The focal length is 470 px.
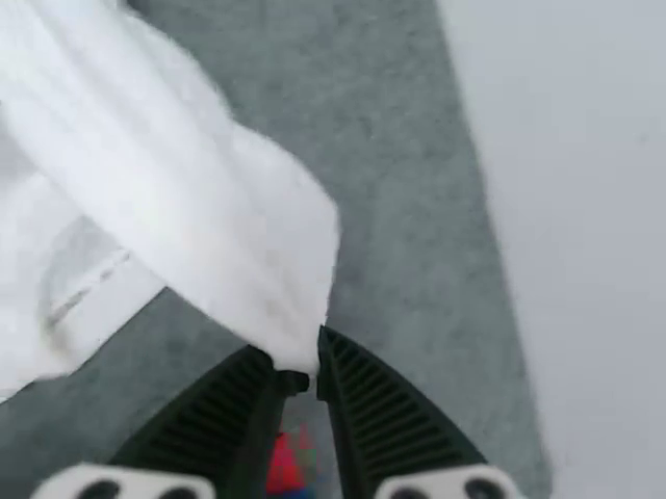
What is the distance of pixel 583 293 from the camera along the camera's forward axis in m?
0.378

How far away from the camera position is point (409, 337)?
0.361 meters

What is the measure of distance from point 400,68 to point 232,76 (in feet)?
0.400

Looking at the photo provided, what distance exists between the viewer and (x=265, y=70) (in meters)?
0.249

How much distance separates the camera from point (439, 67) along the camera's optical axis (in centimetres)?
33.4

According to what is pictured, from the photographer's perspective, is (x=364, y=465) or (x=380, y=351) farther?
(x=380, y=351)

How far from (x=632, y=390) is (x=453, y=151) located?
0.252 m

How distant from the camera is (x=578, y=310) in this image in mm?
390

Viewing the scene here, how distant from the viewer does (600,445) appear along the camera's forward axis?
45.6 cm

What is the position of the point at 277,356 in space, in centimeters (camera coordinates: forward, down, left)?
(12.2, 2.7, 1.7)

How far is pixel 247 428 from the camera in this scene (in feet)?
0.298

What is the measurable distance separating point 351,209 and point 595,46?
0.570 ft

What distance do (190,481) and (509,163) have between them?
1.120ft

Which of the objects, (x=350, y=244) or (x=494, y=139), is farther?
(x=494, y=139)

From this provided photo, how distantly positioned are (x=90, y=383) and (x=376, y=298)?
0.595ft

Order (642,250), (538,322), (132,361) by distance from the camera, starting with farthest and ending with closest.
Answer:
(538,322) → (642,250) → (132,361)

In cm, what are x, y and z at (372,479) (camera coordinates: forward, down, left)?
(7.9, 3.8, -0.5)

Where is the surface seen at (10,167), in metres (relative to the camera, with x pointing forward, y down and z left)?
(0.184, -0.032, 0.131)

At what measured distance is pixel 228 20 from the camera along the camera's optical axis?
0.763ft

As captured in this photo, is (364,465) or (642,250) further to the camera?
(642,250)

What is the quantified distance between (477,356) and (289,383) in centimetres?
34.1

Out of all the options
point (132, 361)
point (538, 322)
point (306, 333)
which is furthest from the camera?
point (538, 322)

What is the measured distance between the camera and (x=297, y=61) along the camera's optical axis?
26.0 cm
